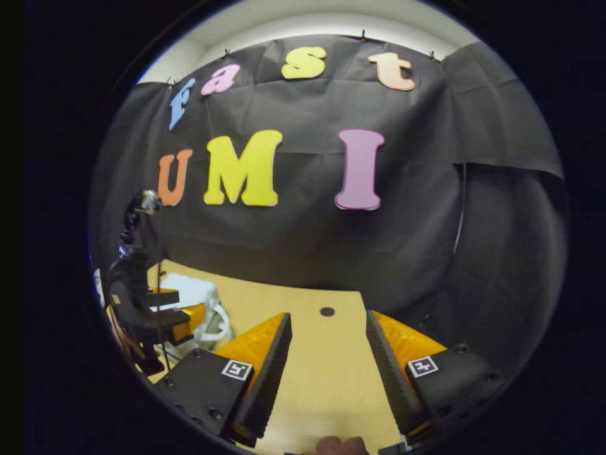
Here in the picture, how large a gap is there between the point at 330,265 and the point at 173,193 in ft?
2.76

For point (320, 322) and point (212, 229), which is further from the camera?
point (212, 229)

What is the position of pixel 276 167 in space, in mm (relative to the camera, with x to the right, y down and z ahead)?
(-105, -263, 762)

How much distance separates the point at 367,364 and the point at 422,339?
51.1 cm

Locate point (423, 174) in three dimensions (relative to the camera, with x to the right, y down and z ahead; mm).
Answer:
(465, -253, 698)

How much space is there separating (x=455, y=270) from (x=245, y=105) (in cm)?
125.0

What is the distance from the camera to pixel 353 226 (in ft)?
2.54

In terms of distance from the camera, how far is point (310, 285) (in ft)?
2.86

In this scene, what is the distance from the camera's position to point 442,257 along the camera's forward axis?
78.0 centimetres

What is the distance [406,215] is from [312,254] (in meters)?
0.42

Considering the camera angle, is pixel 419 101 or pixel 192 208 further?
pixel 192 208

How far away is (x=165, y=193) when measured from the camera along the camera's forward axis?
87.3 centimetres

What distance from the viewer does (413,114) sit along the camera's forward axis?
0.62 m

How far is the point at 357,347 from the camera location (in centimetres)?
51.2

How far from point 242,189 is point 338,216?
15.85 inches

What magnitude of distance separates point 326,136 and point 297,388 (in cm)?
90.4

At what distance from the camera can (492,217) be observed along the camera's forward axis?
0.55 meters

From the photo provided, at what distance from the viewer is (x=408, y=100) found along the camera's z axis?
0.61 m

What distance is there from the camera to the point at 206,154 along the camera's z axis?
31.06 inches

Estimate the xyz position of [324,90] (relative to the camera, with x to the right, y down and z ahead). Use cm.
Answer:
(6.7, -62.9, 66.1)
